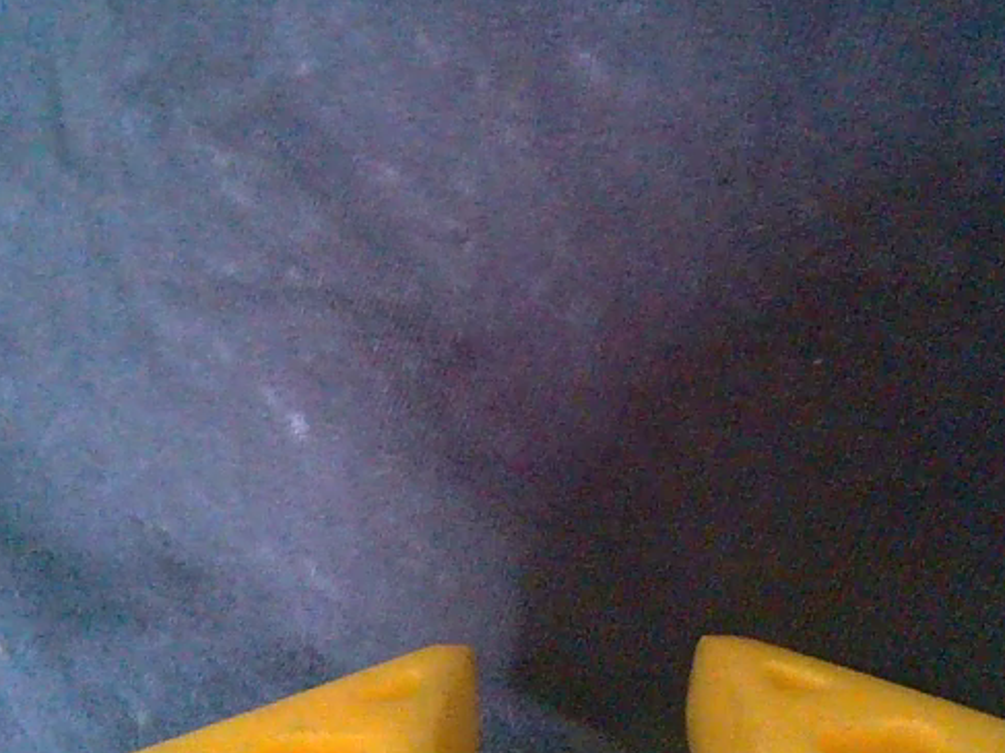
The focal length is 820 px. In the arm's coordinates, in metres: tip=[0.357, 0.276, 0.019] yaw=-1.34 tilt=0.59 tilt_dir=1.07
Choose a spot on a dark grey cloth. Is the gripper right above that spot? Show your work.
Dark grey cloth: pixel (570, 281)
Going straight down, the gripper lands at: (621, 657)
Offset right in the image ≈ -0.005 m
Offset up in the image ≈ 0.046 m
Image right, in the arm's axes = (cos(yaw), sin(yaw)) = (cos(-1.34), sin(-1.34)) = (0.229, -0.973)
Image up, in the arm's axes = (-sin(yaw), cos(yaw)) = (0.973, 0.229)
Move = offset right × image right + offset up × image up = -0.005 × (0.229, -0.973) + 0.046 × (0.973, 0.229) = (0.044, 0.015) m
Goal = tip + move = (0.357, 0.276) + (0.044, 0.015) = (0.401, 0.291) m
Length of the move = √(0.044² + 0.015²) = 0.046 m
Lined up (within 0.02 m)? 0.046 ≥ 0.02, so no
